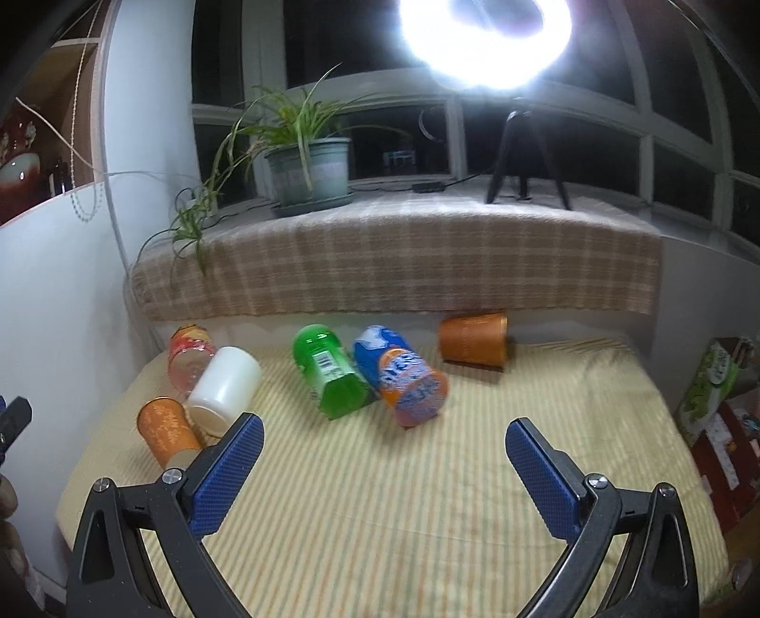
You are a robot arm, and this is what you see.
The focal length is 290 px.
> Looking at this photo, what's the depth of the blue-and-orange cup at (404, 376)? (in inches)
Approximately 11.2 inches.
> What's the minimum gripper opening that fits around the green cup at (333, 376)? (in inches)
About 2.3 inches.
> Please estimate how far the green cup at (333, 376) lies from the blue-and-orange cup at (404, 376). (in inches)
Approximately 3.0 inches.
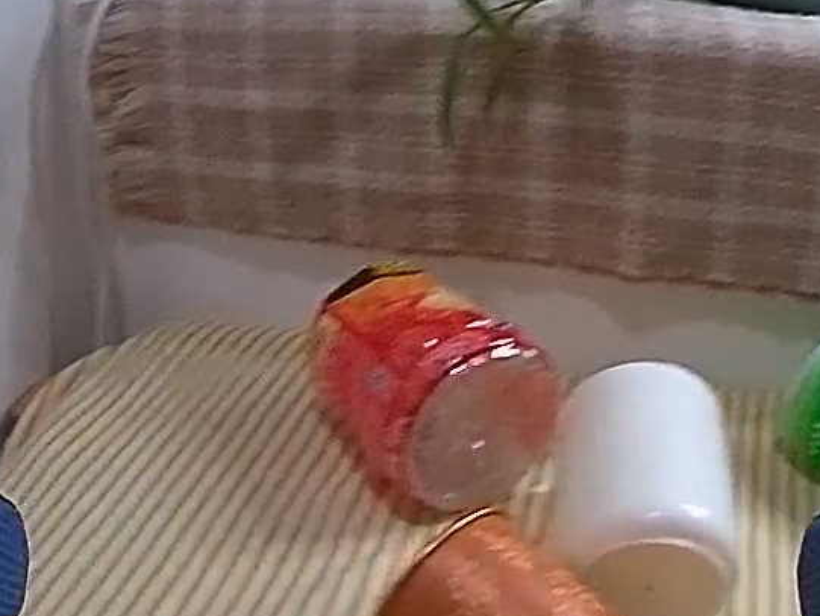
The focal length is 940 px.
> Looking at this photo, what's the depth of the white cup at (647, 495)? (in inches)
Approximately 12.4 inches.
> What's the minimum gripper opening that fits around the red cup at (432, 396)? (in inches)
About 4.7 inches.
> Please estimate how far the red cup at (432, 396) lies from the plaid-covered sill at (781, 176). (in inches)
Approximately 8.3 inches.
